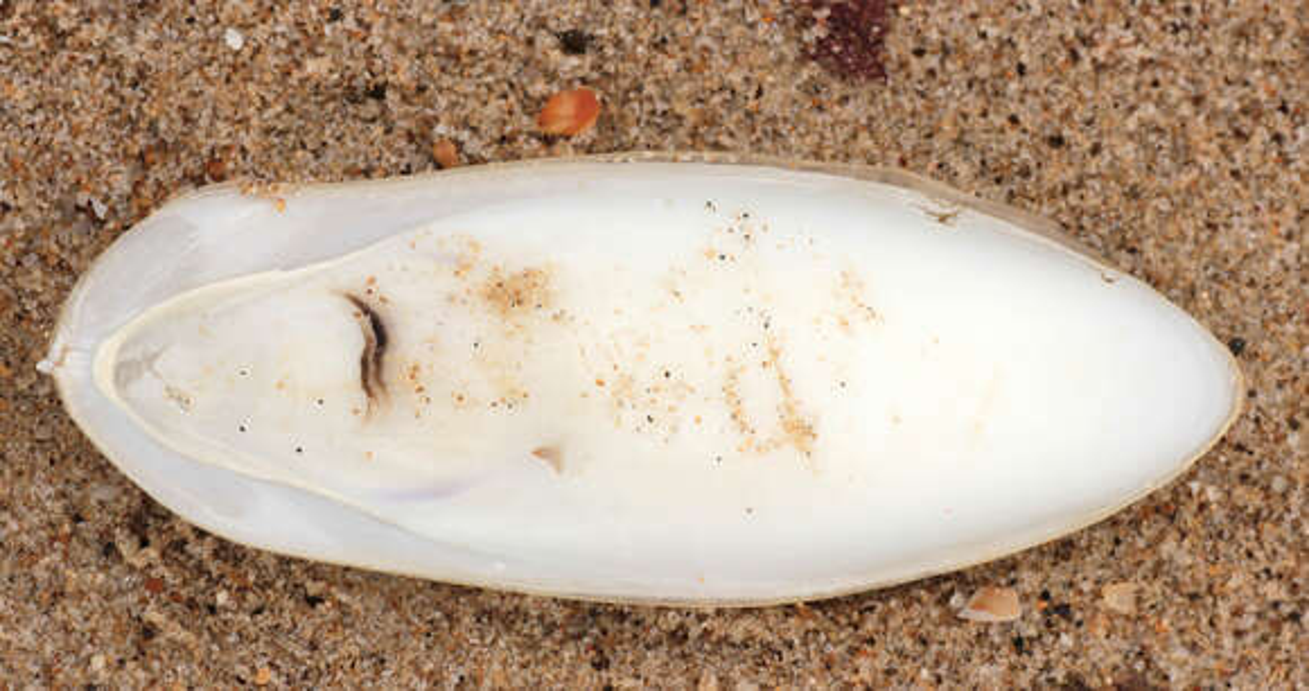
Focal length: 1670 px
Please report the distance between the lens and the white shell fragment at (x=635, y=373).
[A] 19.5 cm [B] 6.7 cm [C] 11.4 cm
A
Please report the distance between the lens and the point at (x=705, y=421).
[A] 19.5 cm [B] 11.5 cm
A
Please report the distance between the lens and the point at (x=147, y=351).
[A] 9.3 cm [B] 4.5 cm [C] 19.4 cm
C
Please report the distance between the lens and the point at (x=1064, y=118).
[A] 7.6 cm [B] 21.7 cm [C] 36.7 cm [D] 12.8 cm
B
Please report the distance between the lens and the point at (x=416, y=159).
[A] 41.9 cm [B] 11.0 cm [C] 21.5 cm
C
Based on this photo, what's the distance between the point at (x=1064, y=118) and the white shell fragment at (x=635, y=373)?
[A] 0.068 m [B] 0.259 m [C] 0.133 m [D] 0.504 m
A
